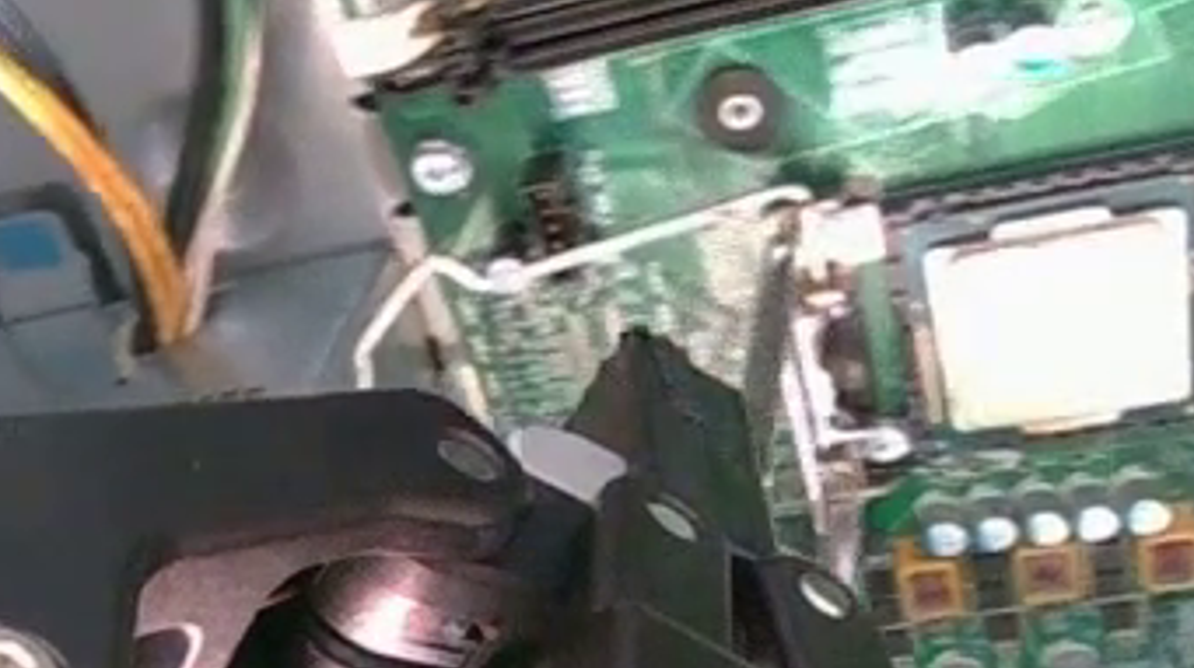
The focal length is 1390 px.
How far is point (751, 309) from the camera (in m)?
0.204
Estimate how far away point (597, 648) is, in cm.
10.0
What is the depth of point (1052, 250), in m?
0.185
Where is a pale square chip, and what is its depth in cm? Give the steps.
Location: (1059, 316)
Endpoints: (932, 340), (1191, 303)
Size in pixels = √((1191 - 932)² + (340 - 303)²) = 262 px
Actual size ≈ 3.5 cm
Distance from the camera = focal length · actual size / size in pixels = 1390 · 3.5 / 262 = 18.6 cm
